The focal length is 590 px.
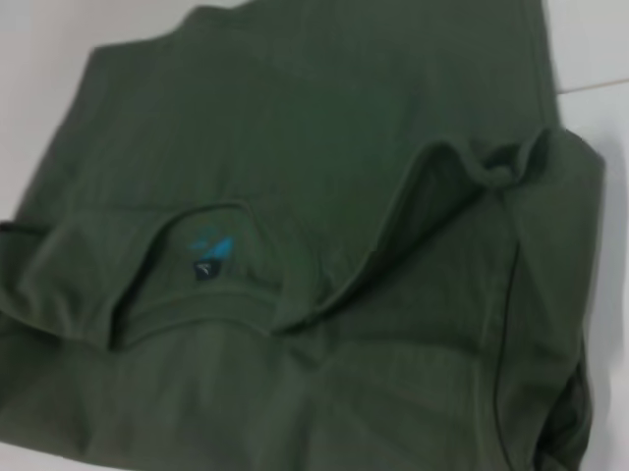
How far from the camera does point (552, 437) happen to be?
255mm

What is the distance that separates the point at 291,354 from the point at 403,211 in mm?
103

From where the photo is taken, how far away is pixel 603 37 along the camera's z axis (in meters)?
0.345

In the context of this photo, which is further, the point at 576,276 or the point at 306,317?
the point at 306,317

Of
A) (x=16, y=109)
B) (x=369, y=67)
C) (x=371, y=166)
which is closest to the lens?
(x=371, y=166)

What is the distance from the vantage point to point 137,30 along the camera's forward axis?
64.7cm

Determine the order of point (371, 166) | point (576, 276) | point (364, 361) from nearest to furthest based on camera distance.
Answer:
1. point (576, 276)
2. point (364, 361)
3. point (371, 166)

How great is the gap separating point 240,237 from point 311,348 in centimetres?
10.8

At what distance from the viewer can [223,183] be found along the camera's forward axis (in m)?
0.446

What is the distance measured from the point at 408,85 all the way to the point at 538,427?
236mm

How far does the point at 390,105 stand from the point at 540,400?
0.717ft

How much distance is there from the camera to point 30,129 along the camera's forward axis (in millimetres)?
653

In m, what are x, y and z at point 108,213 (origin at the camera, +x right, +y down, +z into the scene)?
(-0.176, -0.020, 0.497)

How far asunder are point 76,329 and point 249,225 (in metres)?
0.154

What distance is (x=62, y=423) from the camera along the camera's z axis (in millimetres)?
399

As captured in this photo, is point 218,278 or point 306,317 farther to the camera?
point 218,278

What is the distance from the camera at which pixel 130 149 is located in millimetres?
531

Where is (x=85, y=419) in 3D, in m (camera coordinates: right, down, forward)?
(-0.152, 0.118, 0.390)

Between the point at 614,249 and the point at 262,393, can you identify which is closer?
the point at 614,249

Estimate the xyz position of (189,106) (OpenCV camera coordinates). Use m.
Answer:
(-0.114, -0.115, 0.521)

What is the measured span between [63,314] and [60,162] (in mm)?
185

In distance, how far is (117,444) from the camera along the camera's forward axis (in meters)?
0.367

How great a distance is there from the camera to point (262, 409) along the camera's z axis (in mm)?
329
